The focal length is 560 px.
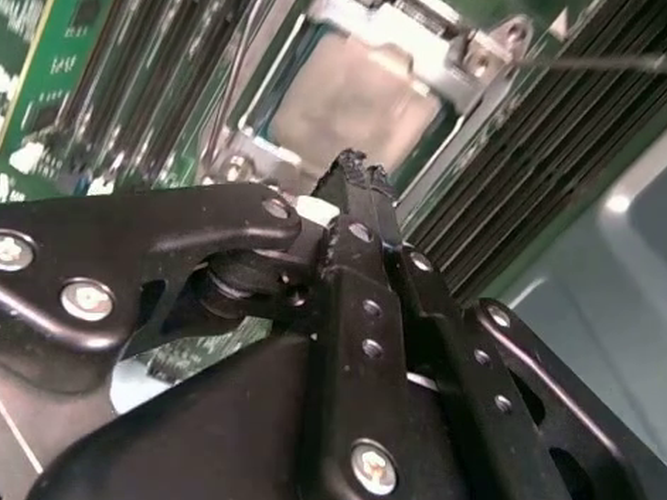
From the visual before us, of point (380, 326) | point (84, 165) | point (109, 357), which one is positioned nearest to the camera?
point (109, 357)

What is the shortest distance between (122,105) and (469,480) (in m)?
0.149

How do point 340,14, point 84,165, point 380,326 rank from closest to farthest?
point 380,326
point 340,14
point 84,165

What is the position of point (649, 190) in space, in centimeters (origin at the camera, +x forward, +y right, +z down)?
(18.8, 10.4, -2.0)

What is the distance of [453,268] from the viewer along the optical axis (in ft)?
0.697

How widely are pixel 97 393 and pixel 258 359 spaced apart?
0.022 meters

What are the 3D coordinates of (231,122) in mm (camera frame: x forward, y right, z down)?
(177, -33, -41)

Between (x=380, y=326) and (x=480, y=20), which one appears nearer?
(x=380, y=326)

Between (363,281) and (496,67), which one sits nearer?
(363,281)

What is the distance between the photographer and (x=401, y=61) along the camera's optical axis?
164mm

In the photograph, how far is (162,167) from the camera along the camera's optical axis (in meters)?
0.188

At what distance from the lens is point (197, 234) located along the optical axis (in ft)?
0.306

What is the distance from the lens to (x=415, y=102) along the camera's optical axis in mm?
171

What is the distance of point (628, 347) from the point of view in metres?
0.164

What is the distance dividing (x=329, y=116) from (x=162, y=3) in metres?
0.059

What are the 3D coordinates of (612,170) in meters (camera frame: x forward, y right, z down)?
(0.193, 0.095, -0.027)

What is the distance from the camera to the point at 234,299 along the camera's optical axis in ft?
0.357

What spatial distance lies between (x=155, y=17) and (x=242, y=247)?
94 millimetres

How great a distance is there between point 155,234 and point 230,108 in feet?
0.321

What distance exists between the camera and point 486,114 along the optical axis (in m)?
0.180

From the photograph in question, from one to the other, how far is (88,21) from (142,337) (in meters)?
0.100

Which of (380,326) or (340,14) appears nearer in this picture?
(380,326)

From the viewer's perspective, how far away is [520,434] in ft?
0.268
